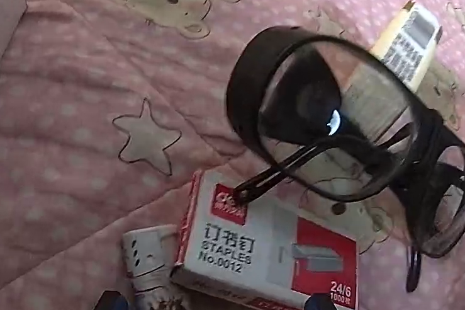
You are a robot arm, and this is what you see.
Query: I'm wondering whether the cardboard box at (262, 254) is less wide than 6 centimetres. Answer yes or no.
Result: yes
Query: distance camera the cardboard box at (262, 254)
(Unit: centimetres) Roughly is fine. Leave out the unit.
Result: 12
